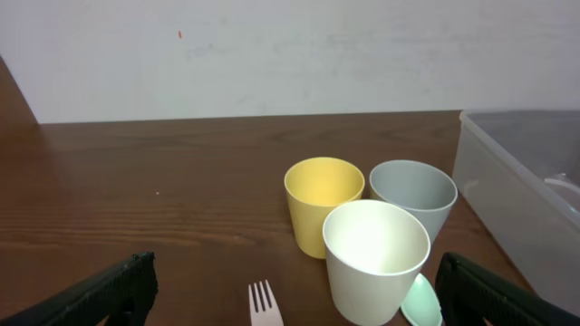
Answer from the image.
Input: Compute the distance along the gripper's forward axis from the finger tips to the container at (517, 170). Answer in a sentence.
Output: The container at (517, 170) is 15.5 centimetres ahead.
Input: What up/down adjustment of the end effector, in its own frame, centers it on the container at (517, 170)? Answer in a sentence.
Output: It's 4.5 centimetres down in the gripper's frame.
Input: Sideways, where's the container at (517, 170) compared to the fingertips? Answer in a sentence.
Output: It's 19.8 centimetres right.
